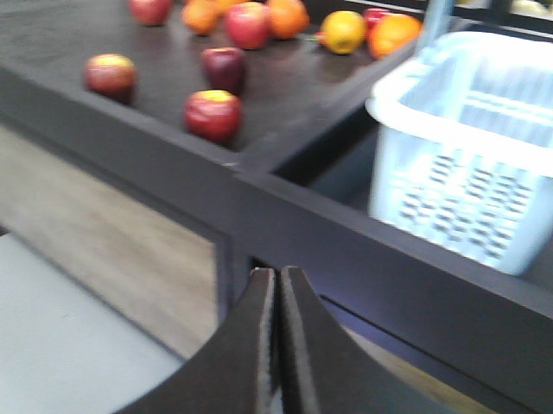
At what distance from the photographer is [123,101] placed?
0.676 meters

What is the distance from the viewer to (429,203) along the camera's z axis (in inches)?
16.04

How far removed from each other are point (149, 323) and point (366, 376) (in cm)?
102.1

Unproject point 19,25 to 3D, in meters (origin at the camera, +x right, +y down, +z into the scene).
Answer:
(-0.615, -0.401, 1.037)

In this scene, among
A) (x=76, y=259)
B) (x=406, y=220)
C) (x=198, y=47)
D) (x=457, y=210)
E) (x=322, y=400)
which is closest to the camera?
(x=322, y=400)

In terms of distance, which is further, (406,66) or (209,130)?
(209,130)

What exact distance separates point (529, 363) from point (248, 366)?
1.098 ft

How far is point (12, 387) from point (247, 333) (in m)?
1.220

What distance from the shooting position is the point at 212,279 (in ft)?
2.272

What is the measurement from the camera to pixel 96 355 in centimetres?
110.5

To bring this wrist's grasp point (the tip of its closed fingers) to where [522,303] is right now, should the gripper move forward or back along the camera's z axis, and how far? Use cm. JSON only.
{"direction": "forward", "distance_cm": 18.4}

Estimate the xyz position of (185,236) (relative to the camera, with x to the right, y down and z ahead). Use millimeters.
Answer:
(-144, 72, 685)

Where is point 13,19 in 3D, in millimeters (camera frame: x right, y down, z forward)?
(-655, -433, 1080)

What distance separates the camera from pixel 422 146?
375mm

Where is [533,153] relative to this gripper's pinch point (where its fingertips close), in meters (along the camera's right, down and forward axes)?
(0.185, -0.057, 0.190)

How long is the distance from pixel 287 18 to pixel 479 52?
51.9cm

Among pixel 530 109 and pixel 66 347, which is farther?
pixel 66 347

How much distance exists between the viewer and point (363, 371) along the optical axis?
0.230 feet

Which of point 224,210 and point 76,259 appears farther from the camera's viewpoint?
point 76,259

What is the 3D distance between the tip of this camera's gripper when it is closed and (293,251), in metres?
0.311

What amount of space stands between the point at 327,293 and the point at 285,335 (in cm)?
34.0

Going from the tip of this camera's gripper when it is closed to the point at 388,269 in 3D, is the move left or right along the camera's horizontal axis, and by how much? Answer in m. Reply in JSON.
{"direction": "right", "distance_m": 0.095}

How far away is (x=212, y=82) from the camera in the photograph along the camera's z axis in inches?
27.54

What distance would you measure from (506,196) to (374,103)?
13.4 cm

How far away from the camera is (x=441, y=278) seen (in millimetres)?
334

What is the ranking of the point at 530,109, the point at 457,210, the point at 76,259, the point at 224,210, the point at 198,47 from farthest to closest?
the point at 76,259 → the point at 198,47 → the point at 530,109 → the point at 224,210 → the point at 457,210

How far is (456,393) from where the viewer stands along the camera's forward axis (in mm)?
403
